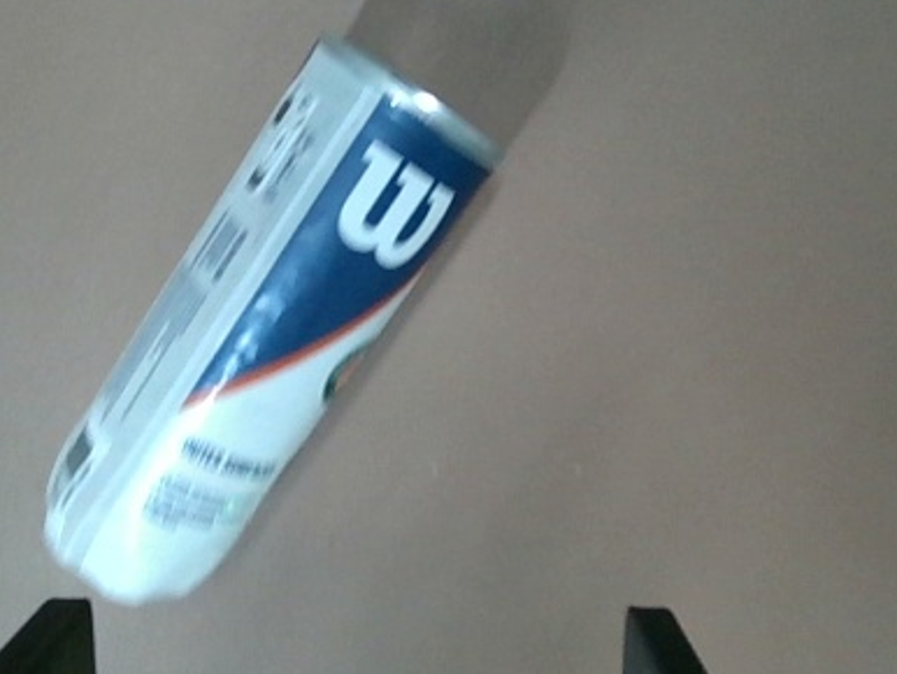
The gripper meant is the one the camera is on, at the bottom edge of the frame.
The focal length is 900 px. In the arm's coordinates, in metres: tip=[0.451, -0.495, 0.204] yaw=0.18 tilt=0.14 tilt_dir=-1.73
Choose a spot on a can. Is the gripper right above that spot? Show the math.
Can: pixel (359, 173)
Where the gripper would land: (414, 356)
Gap right in the image ≈ -0.012 m
Gap up in the image ≈ 0.078 m
Image right, in the arm's axes = (cos(yaw), sin(yaw)) = (cos(0.18), sin(0.18)) = (0.984, 0.179)
Image up, in the arm's axes = (-sin(yaw), cos(yaw)) = (-0.179, 0.984)
Move = gap right × image right + gap up × image up = -0.012 × (0.984, 0.179) + 0.078 × (-0.179, 0.984) = (-0.026, 0.075) m
New position = tip + move = (0.451, -0.495) + (-0.026, 0.075) = (0.425, -0.420) m
Length of the move = √((-0.026)² + 0.075²) = 0.079 m
Lined up (within 0.02 m)? 0.079 ≥ 0.02, so no
